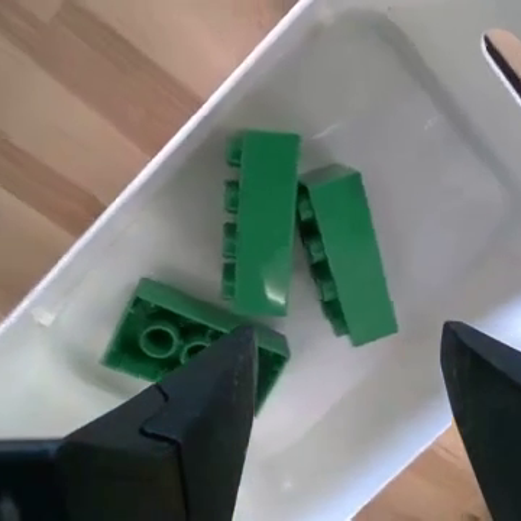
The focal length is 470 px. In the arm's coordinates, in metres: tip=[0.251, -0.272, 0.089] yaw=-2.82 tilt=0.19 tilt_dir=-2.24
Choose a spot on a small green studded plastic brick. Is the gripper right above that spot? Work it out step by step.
Small green studded plastic brick: pixel (171, 324)
Spot straight below the gripper: (308, 262)
Offset right in the picture ~ -0.053 m
Offset up in the picture ~ -0.024 m
Picture right, in the arm's axes = (cos(yaw), sin(yaw)) = (cos(-2.82), sin(-2.82)) = (-0.949, -0.316)
Picture up, in the arm's axes = (-sin(yaw), cos(yaw)) = (0.316, -0.949)
Move = offset right * picture right + offset up * picture up = -0.053 * (-0.949, -0.316) + (-0.024) * (0.316, -0.949) = (0.043, 0.040) m
Goal = tip + move = (0.251, -0.272) + (0.043, 0.040) = (0.294, -0.232) m
Distance to move = sqrt(0.043**2 + 0.040**2) = 0.059 m
Lined up (within 0.02 m)? 0.059 >= 0.02, so no
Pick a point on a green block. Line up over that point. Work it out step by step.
Green block: pixel (335, 216)
Spot straight below the gripper: (308, 262)
Offset right in the picture ~ 0.008 m
Offset up in the picture ~ 0.018 m
Picture right, in the arm's axes = (cos(yaw), sin(yaw)) = (cos(-2.82), sin(-2.82)) = (-0.949, -0.316)
Picture up, in the arm's axes = (-sin(yaw), cos(yaw)) = (0.316, -0.949)
Move = offset right * picture right + offset up * picture up = 0.008 * (-0.949, -0.316) + 0.018 * (0.316, -0.949) = (-0.002, -0.020) m
Goal = tip + move = (0.251, -0.272) + (-0.002, -0.020) = (0.249, -0.292) m
Distance to move = sqrt((-0.002)**2 + (-0.020)**2) = 0.02010 m
Lined up before moving (within 0.02 m)? 0.02010 >= 0.02, so no
